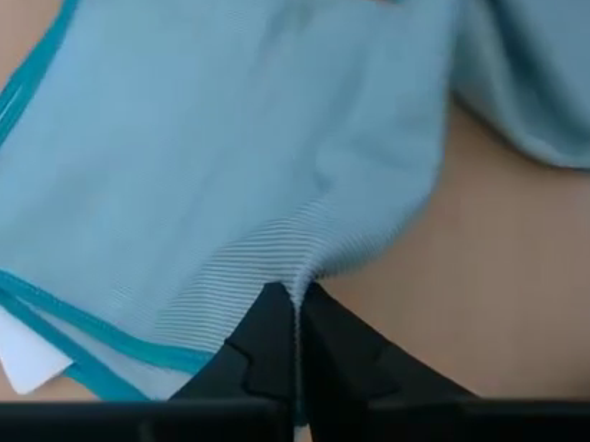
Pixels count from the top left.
By my estimate, the surface at column 365, row 83 is 19.6 cm from the camera.
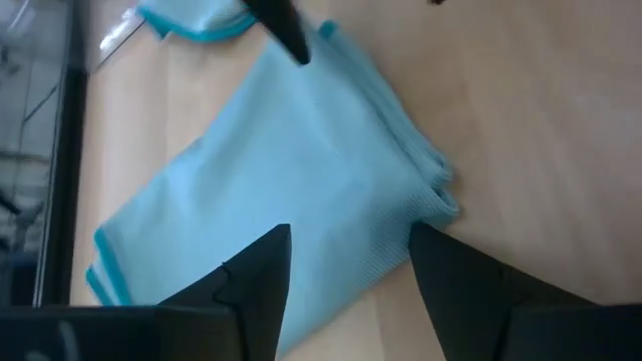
By my estimate, the surface at column 331, row 341 is 12.3 cm from the camera.
